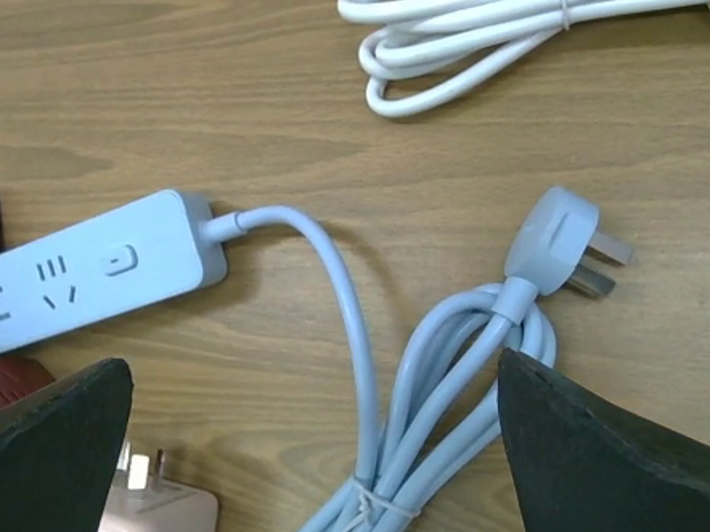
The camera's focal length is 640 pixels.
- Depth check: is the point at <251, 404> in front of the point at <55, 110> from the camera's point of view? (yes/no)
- yes
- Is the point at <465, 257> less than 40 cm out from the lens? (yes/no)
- yes
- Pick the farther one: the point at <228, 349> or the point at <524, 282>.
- the point at <228, 349>
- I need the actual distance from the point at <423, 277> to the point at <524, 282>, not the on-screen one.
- ~4.9 cm
